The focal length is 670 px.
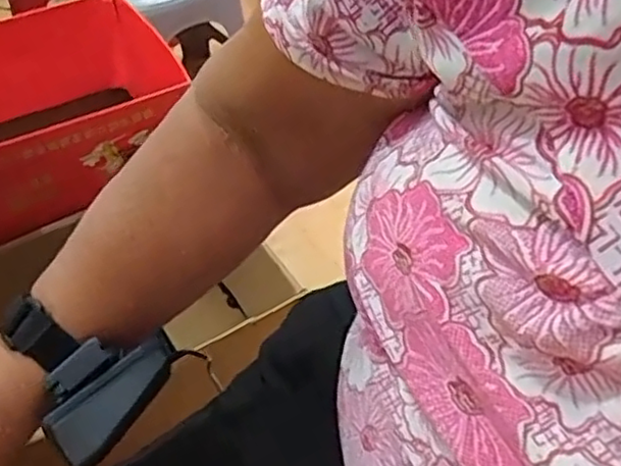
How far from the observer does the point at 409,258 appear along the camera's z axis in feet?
0.802

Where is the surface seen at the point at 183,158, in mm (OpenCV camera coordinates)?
(-65, -38, 335)

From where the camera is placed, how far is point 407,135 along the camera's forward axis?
27.8 centimetres

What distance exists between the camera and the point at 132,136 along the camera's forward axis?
0.888m

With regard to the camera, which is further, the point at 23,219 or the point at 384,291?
the point at 23,219

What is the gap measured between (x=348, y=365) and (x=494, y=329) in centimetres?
15.6

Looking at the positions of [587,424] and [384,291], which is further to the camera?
[384,291]

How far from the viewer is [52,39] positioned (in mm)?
1070

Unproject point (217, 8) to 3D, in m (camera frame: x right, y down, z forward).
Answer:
(-0.180, -0.436, 1.270)

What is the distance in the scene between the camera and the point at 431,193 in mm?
241

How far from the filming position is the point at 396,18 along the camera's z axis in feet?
0.817

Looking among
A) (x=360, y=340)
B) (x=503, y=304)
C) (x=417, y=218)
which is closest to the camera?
(x=503, y=304)

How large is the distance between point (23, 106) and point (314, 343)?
2.869 ft

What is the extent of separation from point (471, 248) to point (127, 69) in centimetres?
105.3

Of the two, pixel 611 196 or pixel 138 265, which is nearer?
pixel 611 196

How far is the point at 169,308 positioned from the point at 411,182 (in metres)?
0.159

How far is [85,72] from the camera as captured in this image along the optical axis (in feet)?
3.693

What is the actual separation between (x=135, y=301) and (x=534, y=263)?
7.85 inches

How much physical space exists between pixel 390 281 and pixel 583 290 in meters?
0.070

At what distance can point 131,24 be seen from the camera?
1.119 meters

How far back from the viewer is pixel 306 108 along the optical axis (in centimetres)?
30.1

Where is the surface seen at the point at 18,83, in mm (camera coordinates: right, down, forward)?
(-496, -256, 1063)

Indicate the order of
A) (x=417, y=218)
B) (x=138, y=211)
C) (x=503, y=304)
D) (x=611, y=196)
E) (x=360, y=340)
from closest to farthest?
(x=611, y=196)
(x=503, y=304)
(x=417, y=218)
(x=138, y=211)
(x=360, y=340)
